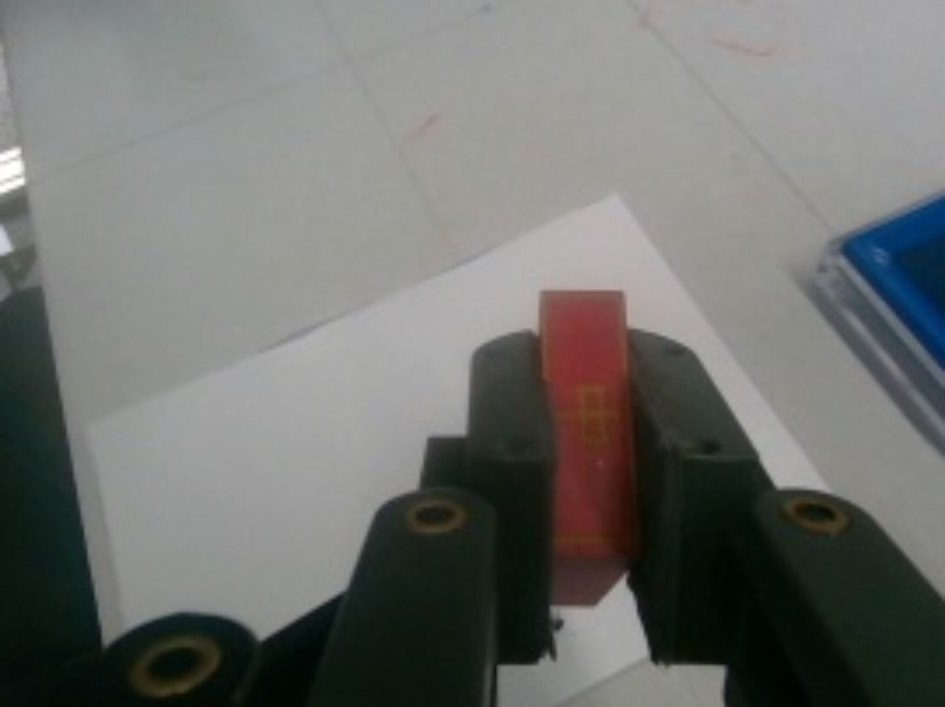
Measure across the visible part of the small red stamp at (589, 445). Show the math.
Real size ≈ 4.0 cm
Edges: (581, 293), (599, 601)
Apparent size = sqrt((599 - 581)^2 + (601 - 293)^2) = 309 px
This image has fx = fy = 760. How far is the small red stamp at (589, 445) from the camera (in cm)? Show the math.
Depth = focal length * real size / apparent size = 760 * 4.0 / 309 = 9.8 cm
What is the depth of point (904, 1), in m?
0.24
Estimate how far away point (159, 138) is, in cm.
23.6
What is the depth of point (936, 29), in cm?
23.3
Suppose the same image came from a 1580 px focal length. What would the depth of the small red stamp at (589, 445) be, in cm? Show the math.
Depth = focal length * real size / apparent size = 1580 * 4.0 / 309 = 20.5 cm
